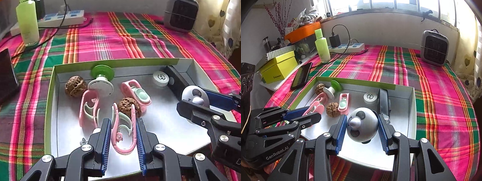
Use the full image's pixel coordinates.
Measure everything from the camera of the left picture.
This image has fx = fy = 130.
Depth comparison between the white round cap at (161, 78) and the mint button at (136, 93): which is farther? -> The white round cap is the farther one.
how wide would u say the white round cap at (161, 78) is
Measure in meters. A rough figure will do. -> About 0.03 metres across.
